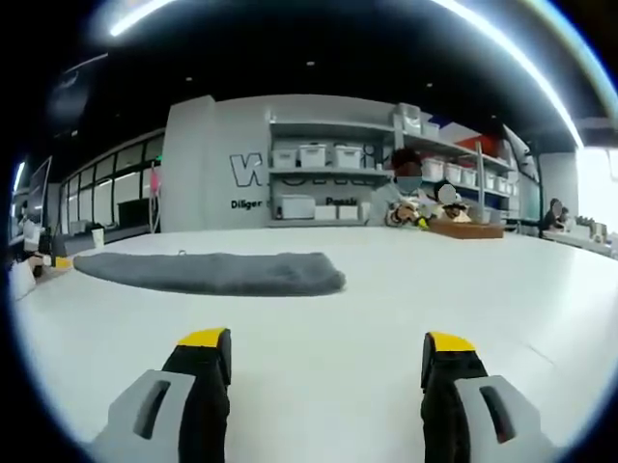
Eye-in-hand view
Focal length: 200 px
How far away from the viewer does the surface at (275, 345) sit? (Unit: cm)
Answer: Around 15.5 cm.
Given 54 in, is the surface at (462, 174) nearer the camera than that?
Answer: No.
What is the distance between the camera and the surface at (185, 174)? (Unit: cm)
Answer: About 230.8 cm.
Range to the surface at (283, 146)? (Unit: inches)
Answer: Maybe 98.2 in.
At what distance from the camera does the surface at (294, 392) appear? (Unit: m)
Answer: 0.105 m, roughly.
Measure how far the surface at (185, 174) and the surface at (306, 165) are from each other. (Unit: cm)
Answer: About 178.0 cm.
